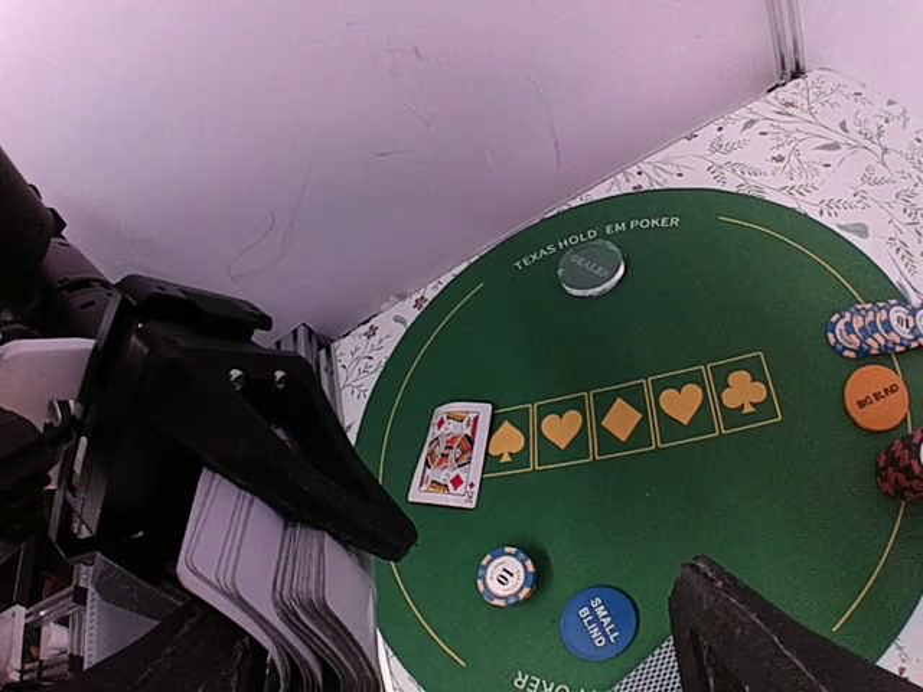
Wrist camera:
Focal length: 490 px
To bring the tool in line with the card at (450, 467), nudge it left.
Along where the gripper points, the separation between its tips and the orange disc is 14.4 cm.
The orange disc lies to the gripper's right.
Looking down the gripper's axis, the fingertips are behind the card at (450, 467) by 23.8 cm.
